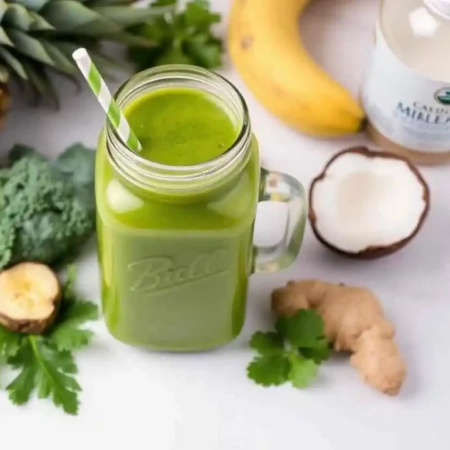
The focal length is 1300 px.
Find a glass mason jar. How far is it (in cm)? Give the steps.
Pixel: (186, 228)
Endpoints: (172, 348), (203, 69)
Size in pixels = sqrt((203 - 172)^2 + (348 - 69)^2) = 281 px
Physical size ≈ 15.4 cm
Distance from the camera = focal length * physical size / size in pixels = 1300 * 15.4 / 281 = 71.2 cm
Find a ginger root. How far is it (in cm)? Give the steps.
Pixel: (350, 327)
Endpoints: (290, 281), (405, 375)
Size in pixels = sqrt((405 - 290)^2 + (375 - 281)^2) = 149 px
Physical size ≈ 8.9 cm
Distance from the camera = focal length * physical size / size in pixels = 1300 * 8.9 / 149 = 77.7 cm
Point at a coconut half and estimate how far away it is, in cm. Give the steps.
Pixel: (368, 203)
Endpoints: (309, 216), (428, 190)
Size in pixels = sqrt((428 - 309)^2 + (216 - 190)^2) = 122 px
Physical size ≈ 7.7 cm
Distance from the camera = focal length * physical size / size in pixels = 1300 * 7.7 / 122 = 82.0 cm
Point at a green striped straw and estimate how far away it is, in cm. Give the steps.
Pixel: (105, 97)
Endpoints: (77, 49), (137, 150)
Size in pixels = sqrt((137 - 77)^2 + (150 - 49)^2) = 117 px
Physical size ≈ 6.0 cm
Distance from the camera = focal length * physical size / size in pixels = 1300 * 6.0 / 117 = 66.7 cm
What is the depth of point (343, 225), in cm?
81.4
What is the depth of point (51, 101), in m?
0.880
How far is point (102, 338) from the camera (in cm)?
79.7
